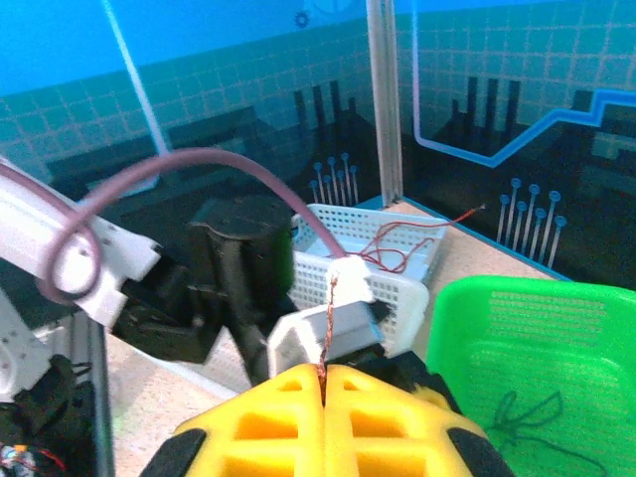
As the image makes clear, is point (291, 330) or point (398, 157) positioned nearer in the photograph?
point (291, 330)

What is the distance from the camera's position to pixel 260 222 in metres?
0.250

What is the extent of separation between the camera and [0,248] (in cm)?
27.8

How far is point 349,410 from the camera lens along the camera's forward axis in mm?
70

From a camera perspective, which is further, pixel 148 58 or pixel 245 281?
pixel 148 58

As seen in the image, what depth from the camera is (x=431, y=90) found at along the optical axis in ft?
2.566

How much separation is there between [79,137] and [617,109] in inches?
31.91

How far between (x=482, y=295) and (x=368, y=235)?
1.001 ft

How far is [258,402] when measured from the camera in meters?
0.073

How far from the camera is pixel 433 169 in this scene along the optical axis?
864 mm

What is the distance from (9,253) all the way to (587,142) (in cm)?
68.7

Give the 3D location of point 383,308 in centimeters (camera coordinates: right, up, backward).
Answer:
(3.3, -3.5, -20.4)

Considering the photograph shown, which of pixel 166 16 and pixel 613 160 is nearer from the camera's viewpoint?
pixel 613 160

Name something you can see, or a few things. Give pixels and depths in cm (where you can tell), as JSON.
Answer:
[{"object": "green basket", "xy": [497, 318], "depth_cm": 53.4}, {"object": "thin brown wire", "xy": [330, 311]}]

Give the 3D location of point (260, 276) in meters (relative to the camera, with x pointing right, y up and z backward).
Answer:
(-0.038, -0.022, -0.251)

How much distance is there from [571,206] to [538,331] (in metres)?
0.224

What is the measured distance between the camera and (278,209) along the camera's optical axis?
266 mm

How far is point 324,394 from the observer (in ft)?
0.253
